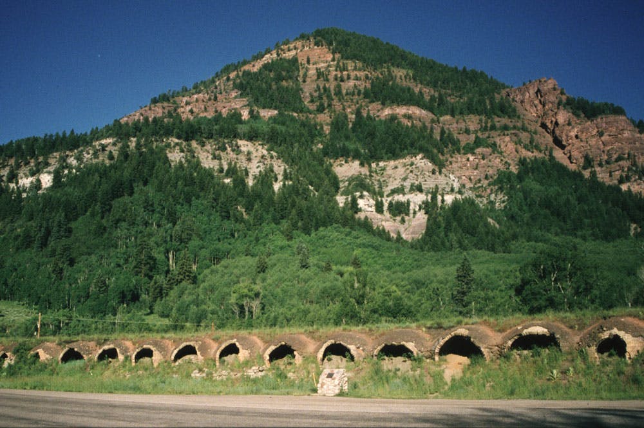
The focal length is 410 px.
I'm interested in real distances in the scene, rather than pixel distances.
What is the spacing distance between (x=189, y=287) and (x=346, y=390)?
199ft

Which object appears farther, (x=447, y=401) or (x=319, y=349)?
(x=319, y=349)

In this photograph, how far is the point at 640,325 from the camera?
19141 millimetres

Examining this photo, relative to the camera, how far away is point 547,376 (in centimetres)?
1986

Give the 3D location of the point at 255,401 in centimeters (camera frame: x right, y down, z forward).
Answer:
(-260, 732, 1605)

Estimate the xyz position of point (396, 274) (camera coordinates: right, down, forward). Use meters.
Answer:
(13.39, 10.90, 73.94)

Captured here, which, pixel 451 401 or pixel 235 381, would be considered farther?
pixel 235 381

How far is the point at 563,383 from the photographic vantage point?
62.5 ft

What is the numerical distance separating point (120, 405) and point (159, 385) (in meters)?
11.1

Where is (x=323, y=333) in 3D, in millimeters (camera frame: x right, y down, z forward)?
(112, 8348, 28625)

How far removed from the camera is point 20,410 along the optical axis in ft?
44.5

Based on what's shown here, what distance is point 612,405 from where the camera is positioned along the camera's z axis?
1336 cm

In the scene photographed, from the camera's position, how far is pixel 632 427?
8.78m

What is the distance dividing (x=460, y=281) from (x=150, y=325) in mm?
49053

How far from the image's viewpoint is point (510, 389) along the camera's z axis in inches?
736

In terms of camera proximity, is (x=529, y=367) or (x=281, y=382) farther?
(x=281, y=382)

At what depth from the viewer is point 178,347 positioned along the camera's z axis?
32844 mm

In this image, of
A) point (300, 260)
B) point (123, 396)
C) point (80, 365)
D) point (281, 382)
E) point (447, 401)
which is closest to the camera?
point (447, 401)

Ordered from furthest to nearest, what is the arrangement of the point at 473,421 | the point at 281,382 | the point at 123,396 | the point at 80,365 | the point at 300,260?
the point at 300,260 > the point at 80,365 > the point at 281,382 > the point at 123,396 > the point at 473,421

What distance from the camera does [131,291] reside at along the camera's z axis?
76.1 m

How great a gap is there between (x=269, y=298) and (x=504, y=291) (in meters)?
37.3

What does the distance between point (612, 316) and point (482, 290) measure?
153 ft

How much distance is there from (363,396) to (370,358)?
291 inches
